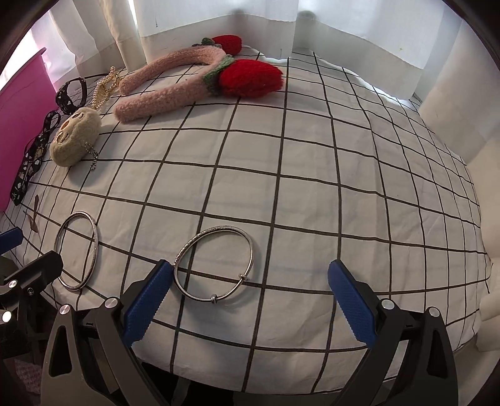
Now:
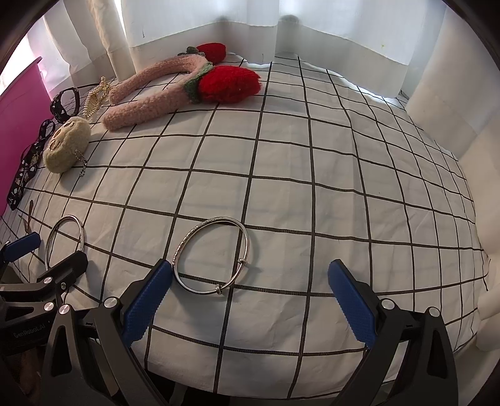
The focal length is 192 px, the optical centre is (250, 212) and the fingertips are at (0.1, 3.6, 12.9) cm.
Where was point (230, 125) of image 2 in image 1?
[254, 121]
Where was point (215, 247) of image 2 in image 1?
[245, 247]
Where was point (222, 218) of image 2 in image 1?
[253, 218]
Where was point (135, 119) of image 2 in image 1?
[150, 111]
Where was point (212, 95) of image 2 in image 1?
[233, 89]
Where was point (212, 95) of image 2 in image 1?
[234, 89]
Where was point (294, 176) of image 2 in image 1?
[320, 176]
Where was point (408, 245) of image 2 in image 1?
[422, 247]
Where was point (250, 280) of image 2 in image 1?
[281, 280]
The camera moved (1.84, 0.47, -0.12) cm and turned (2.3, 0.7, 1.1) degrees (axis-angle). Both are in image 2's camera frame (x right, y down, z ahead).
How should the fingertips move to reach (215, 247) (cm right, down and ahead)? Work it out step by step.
Same point in image 1: (245, 247)
Lens distortion: small
Corrected for the turn = (245, 247) rotated by (-2.3, -0.7, -1.1) degrees = (243, 255)
Parallax in x = 243 - 215 = 28 px
Pixels from centre = 243 - 250 = -7 px
Depth = (focal length * move right - pixels from centre * move ahead) / parallax = (192 * 1.84 - (-7) * (-0.12)) / 28 = (353.28 - 0.84) / 28 = 352.44 / 28 = 12.6 cm
Right of the camera = (x - centre x) * depth / focal length = (215 - 250) * 12.6 / 192 = -2.3 cm
Down from the camera = (y - centre y) * depth / focal length = (247 - 212) * 12.6 / 192 = 2.3 cm
Offset = (right, down, depth) - fingertips = (-2.3, 2.3, 12.6) - (0.1, 3.6, 12.9) = (-2.4, -1.3, -0.3) cm
Would the fingertips close on that exact spot? maybe
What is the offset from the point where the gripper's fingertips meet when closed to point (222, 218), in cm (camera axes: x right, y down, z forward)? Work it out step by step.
Same point in image 1: (253, 218)
Lens distortion: small
Corrected for the turn = (253, 218) rotated by (-2.3, -0.7, -1.1) degrees = (251, 226)
Parallax in x = 251 - 222 = 29 px
Pixels from centre = 251 - 250 = 1 px
Depth = (focal length * move right - pixels from centre * move ahead) / parallax = (192 * 1.84 - 1 * (-0.12)) / 29 = (353.28 - (-0.12)) / 29 = 353.4 / 29 = 12.2 cm
Right of the camera = (x - centre x) * depth / focal length = (222 - 250) * 12.2 / 192 = -1.8 cm
Down from the camera = (y - centre y) * depth / focal length = (218 - 212) * 12.2 / 192 = 0.4 cm
Offset = (right, down, depth) - fingertips = (-1.8, 0.4, 12.2) - (0.1, 3.6, 12.9) = (-1.9, -3.2, -0.7) cm
Would the fingertips close on that exact spot? no
